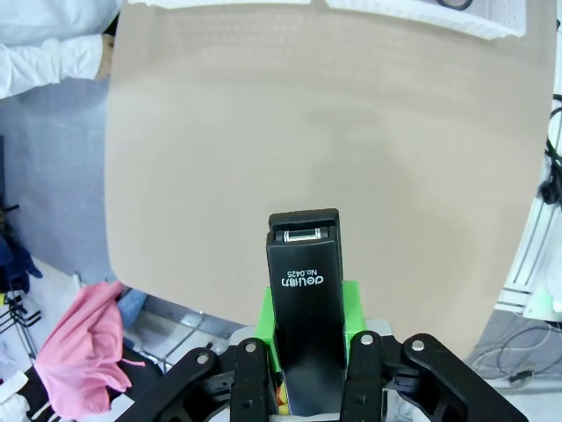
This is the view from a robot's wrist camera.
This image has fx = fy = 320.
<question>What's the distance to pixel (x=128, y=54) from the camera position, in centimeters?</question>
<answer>37.8 cm.</answer>
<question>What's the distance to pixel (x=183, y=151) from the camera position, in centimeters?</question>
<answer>40.0 cm.</answer>
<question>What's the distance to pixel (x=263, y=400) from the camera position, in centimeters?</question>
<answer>8.0 cm.</answer>
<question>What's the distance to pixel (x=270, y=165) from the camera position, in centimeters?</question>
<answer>37.9 cm.</answer>
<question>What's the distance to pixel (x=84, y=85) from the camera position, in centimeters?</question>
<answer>144.8 cm.</answer>
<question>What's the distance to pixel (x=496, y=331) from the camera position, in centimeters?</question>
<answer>121.6 cm.</answer>
